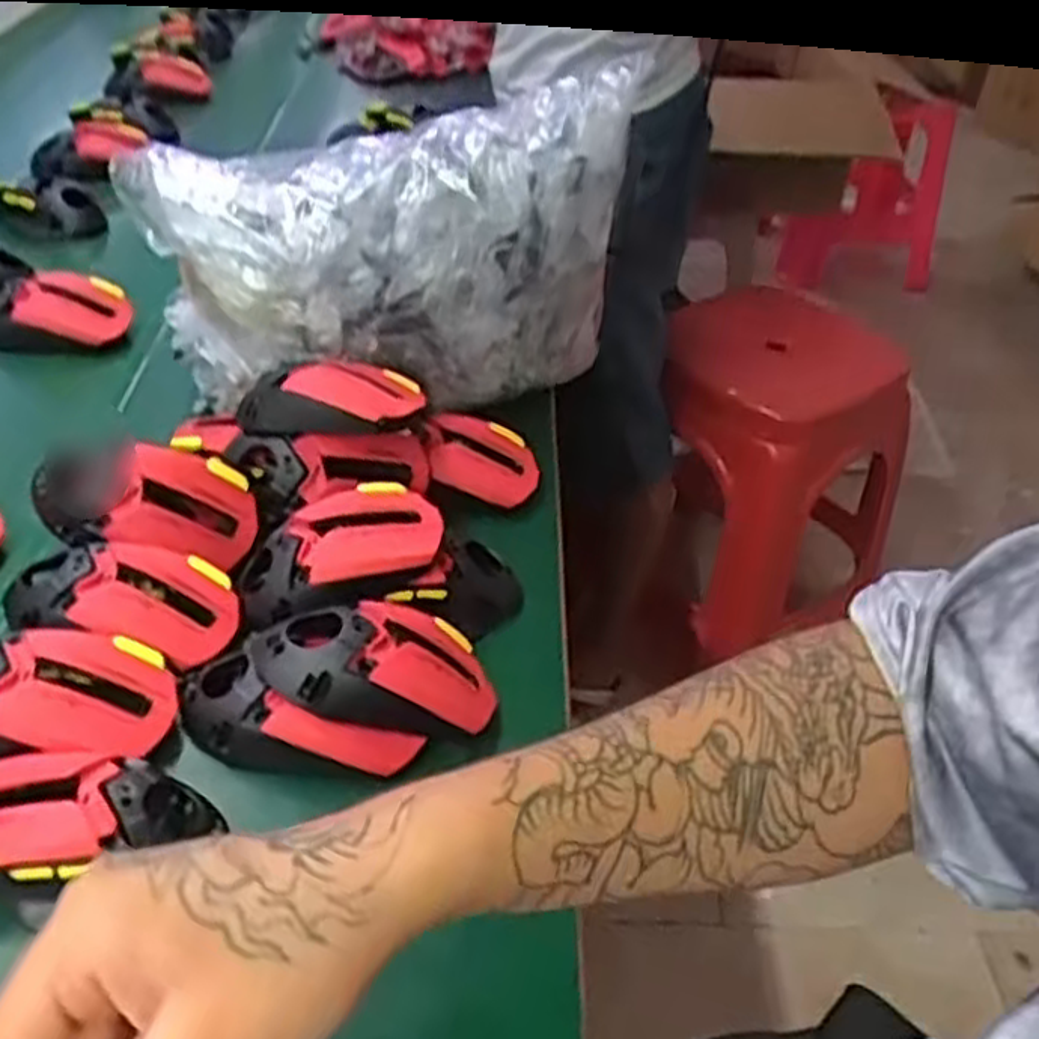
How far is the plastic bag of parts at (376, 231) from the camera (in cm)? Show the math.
Edges: (112, 174), (640, 78)
True size ≈ 34.2 cm
Size in the image = √((640 - 112)² + (174 - 78)²) = 537 px
Focal length ≈ 1040 px
Depth = focal length × true size / size in the image = 1040 × 34.2 / 537 = 66.2 cm
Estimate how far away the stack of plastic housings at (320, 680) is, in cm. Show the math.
Edges: (180, 694), (497, 694)
True size ≈ 15.4 cm
Size in the image = 497 - 180 = 317 px
Depth = focal length × true size / size in the image = 1040 × 15.4 / 317 = 50.5 cm
